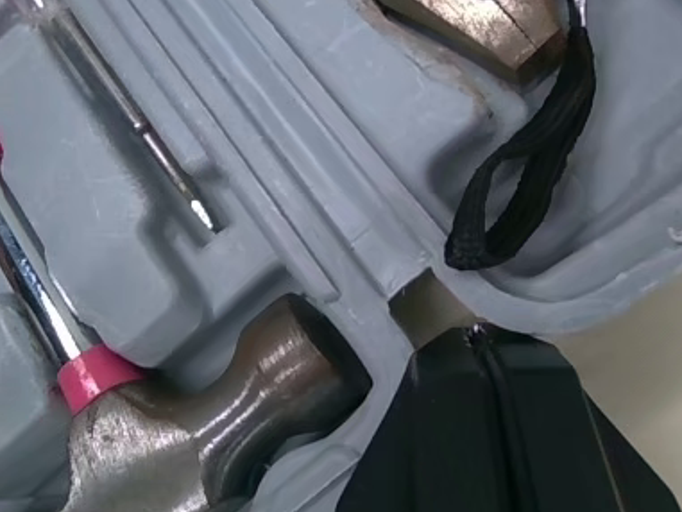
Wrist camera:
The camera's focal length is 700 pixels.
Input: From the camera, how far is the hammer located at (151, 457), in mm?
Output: Along the camera's viewing axis, the hammer located at (151, 457) is 102 millimeters out.
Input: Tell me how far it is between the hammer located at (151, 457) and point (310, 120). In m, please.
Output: The real-world distance between the hammer located at (151, 457) and point (310, 120) is approximately 0.054 meters.
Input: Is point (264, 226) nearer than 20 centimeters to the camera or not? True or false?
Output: True
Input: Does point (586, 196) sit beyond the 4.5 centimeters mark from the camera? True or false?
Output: True
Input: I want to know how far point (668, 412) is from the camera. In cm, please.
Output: From the lens, point (668, 412) is about 9.9 centimeters away.
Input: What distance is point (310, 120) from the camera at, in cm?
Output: The estimated depth of point (310, 120) from the camera is 10.6 centimeters.
